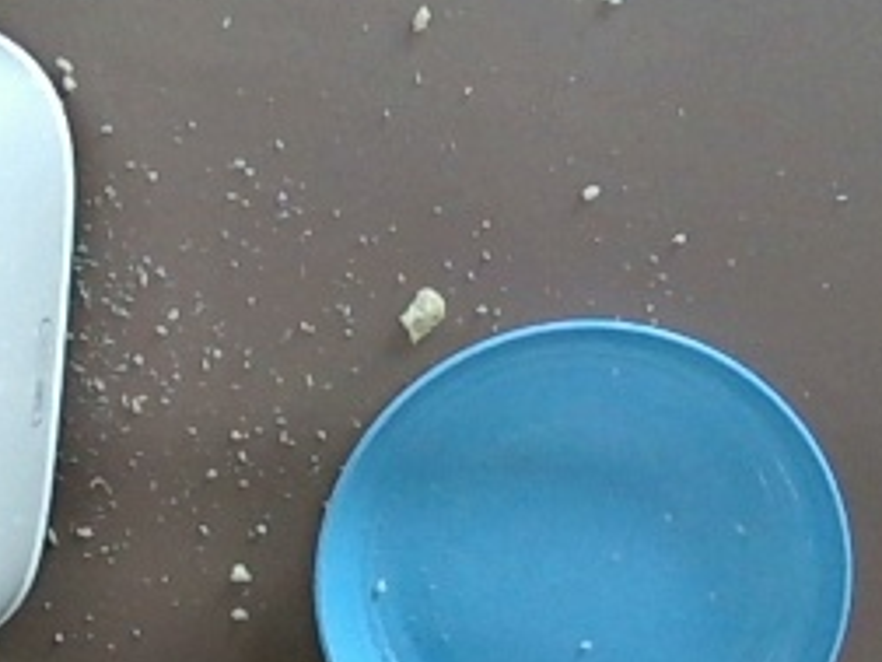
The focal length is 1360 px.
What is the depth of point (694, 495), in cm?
50.8
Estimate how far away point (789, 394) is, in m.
0.507
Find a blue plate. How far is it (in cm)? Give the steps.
Location: (582, 555)
Edges: (316, 579), (848, 579)
Size in pixels = 848 - 316 = 532 px
Real size ≈ 19.6 cm
Depth = focal length * real size / size in pixels = 1360 * 19.6 / 532 = 50.1 cm
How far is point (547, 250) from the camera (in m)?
0.498
